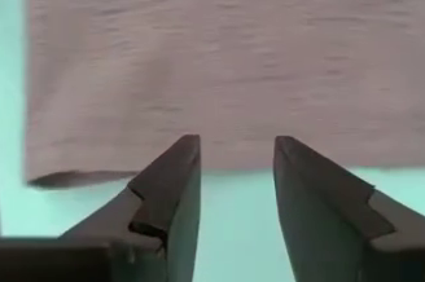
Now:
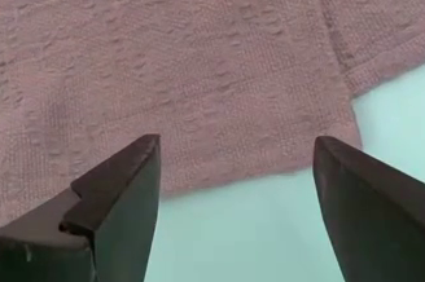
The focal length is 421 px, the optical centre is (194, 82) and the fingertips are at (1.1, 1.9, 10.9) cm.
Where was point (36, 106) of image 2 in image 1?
[140, 58]
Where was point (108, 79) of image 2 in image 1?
[215, 44]
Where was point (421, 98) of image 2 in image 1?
out of view
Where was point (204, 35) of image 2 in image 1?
[322, 15]
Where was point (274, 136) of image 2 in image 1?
[380, 129]
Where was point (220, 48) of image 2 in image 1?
[338, 31]
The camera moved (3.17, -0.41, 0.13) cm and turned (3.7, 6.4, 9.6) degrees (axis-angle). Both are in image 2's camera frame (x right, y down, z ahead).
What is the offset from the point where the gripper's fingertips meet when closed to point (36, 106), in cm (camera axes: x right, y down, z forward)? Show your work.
Match in image 1: (140, 58)
Lens distortion: small
With the camera's turn undone = (140, 58) rotated by (-3.7, -6.4, -9.6) degrees = (91, 98)
Parallax in x = 91 - 36 = 55 px
Pixels from centre = 91 - 194 = -103 px
Depth = (focal length * move right - pixels from centre * move ahead) / parallax = (421 * 3.17 - (-103) * 0.13) / 55 = (1334.57 - (-13.39)) / 55 = 1347.96 / 55 = 24.5 cm
Right of the camera = (x - centre x) * depth / focal length = (36 - 194) * 24.5 / 421 = -9.2 cm
Down from the camera = (y - centre y) * depth / focal length = (106 - 82) * 24.5 / 421 = 1.4 cm
From the fingertips = (right, down, depth) - fingertips = (-9.2, 1.4, 24.5) - (1.1, 1.9, 10.9) = (-10.3, -0.5, 13.6) cm
Between the fingers? no
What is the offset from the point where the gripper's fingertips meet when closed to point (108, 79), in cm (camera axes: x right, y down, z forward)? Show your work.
Match in image 1: (215, 44)
Lens distortion: small
With the camera's turn undone = (215, 44) rotated by (-3.7, -6.4, -9.6) degrees = (164, 72)
Parallax in x = 164 - 108 = 56 px
Pixels from centre = 164 - 194 = -30 px
Depth = (focal length * move right - pixels from centre * move ahead) / parallax = (421 * 3.17 - (-30) * 0.13) / 56 = (1334.57 - (-3.9)) / 56 = 1338.47 / 56 = 23.9 cm
Right of the camera = (x - centre x) * depth / focal length = (108 - 194) * 23.9 / 421 = -4.9 cm
Down from the camera = (y - centre y) * depth / focal length = (79 - 82) * 23.9 / 421 = -0.2 cm
From the fingertips = (right, down, depth) - fingertips = (-4.9, -0.2, 23.9) - (1.1, 1.9, 10.9) = (-6.0, -2.1, 13.0) cm
Between the fingers? no
